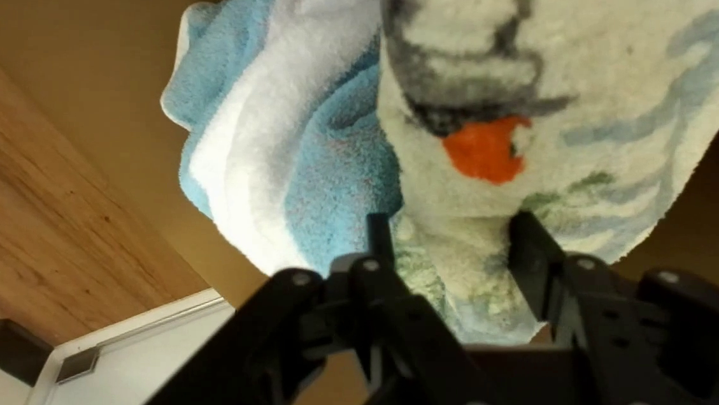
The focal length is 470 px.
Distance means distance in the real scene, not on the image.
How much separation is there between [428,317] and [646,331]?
6.0cm

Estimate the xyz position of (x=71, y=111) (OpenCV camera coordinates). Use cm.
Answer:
(-19.6, -6.2, 32.2)

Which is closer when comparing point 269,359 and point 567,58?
point 269,359

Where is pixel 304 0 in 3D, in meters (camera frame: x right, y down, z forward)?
(-0.026, -0.097, 0.225)

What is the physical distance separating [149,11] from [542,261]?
0.855 ft

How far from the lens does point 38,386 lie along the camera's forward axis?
1134 mm

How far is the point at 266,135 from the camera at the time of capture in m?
0.204

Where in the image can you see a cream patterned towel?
(568, 51)

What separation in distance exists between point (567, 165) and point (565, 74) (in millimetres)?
31

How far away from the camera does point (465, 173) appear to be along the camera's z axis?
14.5 centimetres

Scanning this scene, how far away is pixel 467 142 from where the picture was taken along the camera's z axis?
139mm

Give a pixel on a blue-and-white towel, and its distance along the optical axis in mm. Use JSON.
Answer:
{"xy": [339, 179], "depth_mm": 179}

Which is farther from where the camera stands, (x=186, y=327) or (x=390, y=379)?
(x=186, y=327)

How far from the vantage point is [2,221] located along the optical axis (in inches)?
37.88

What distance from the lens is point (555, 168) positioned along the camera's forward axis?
0.146 meters

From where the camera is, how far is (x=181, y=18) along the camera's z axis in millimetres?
277

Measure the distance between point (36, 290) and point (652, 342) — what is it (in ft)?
4.186

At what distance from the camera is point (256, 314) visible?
10.5 cm

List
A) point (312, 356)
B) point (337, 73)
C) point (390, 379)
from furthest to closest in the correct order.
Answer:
point (337, 73), point (312, 356), point (390, 379)
